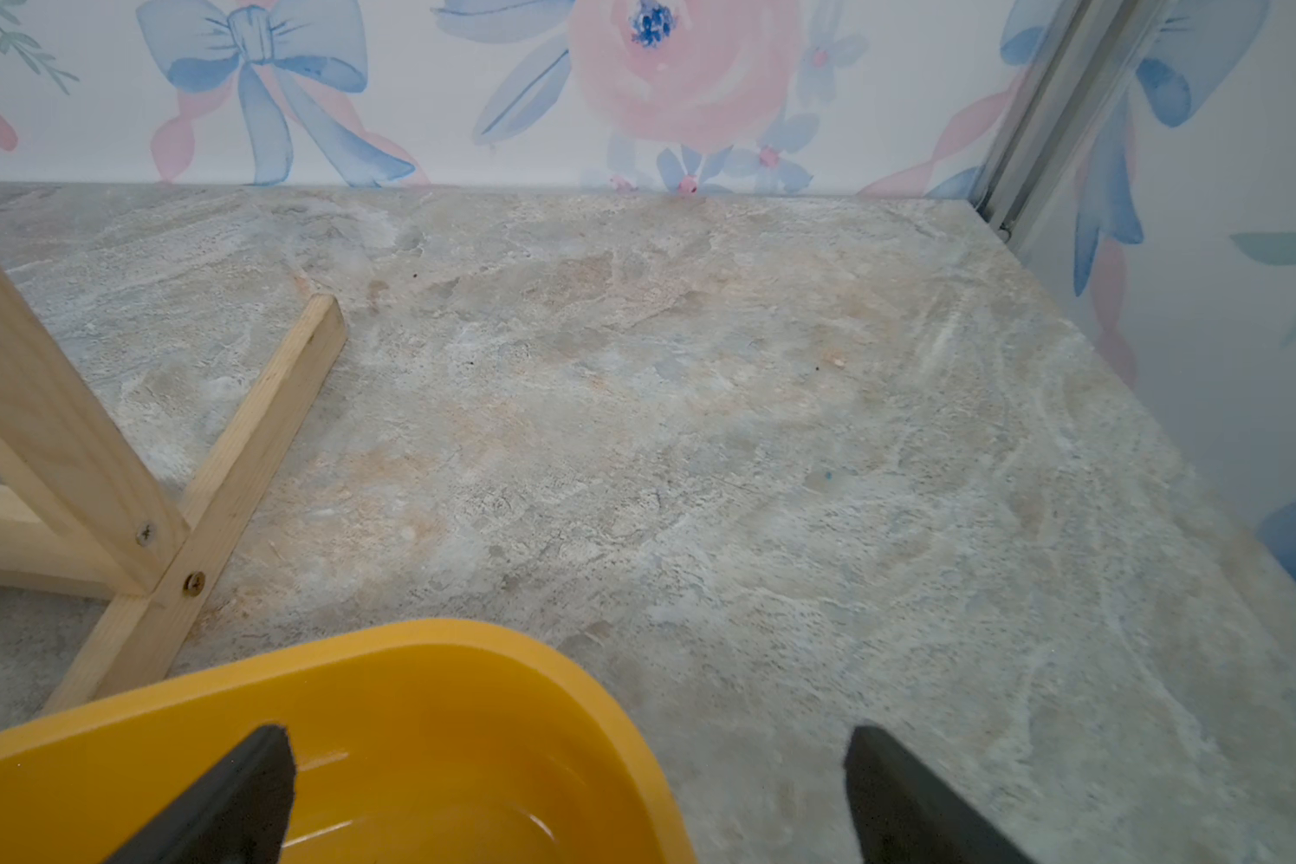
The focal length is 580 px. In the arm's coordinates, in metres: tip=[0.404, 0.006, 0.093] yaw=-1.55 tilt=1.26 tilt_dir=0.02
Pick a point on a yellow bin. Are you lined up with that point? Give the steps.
Yellow bin: at (483, 795)
Spot straight below the gripper: (578, 851)
Error right in the image ≈ -0.026 m
Error up in the image ≈ 0.014 m
Image right, in the arm's axes = (cos(yaw), sin(yaw)) = (cos(-1.55), sin(-1.55)) = (0.021, -1.000)
Image up, in the arm's axes = (-sin(yaw), cos(yaw)) = (1.000, 0.021)
Move = error right * image right + error up * image up = -0.026 * (0.021, -1.000) + 0.014 * (1.000, 0.021) = (0.013, 0.026) m
Target = tip + move = (0.404, 0.006) + (0.013, 0.026) = (0.417, 0.032) m
Distance to move = sqrt(0.013^2 + 0.026^2) = 0.029 m
Lined up (within 0.02 m)? 0.029 >= 0.02, so no
